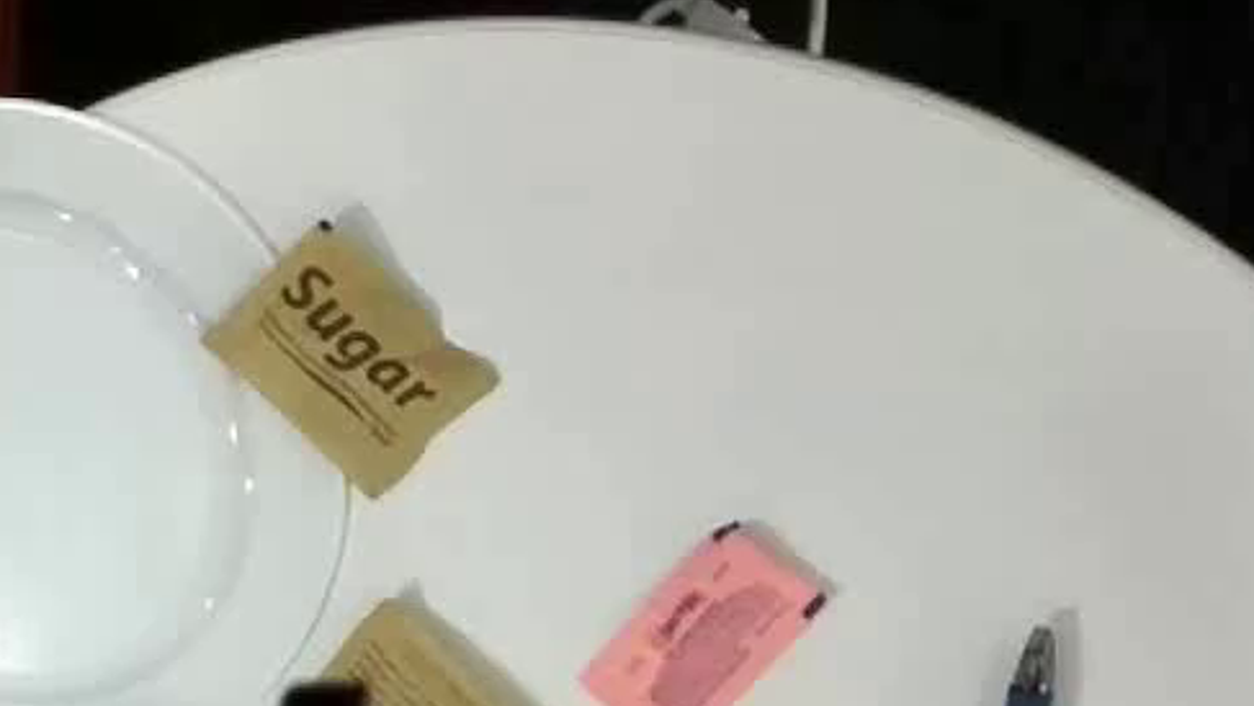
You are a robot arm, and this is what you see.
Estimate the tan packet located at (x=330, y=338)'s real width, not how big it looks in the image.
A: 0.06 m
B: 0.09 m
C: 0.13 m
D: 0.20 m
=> A
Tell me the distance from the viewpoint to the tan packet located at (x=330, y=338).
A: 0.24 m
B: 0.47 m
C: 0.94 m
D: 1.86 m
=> B
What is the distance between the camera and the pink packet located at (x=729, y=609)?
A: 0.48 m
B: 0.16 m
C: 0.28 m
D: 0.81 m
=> A
